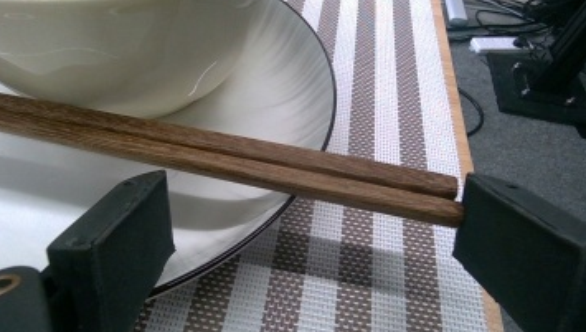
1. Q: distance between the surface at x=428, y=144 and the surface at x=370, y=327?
about 8.7 cm
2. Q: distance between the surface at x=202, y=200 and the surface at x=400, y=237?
about 7.3 cm
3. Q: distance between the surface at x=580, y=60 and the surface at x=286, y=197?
about 146.4 cm
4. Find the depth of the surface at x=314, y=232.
about 13.1 cm
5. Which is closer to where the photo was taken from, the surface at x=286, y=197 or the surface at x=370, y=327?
the surface at x=286, y=197
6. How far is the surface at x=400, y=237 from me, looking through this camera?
about 13.3 cm
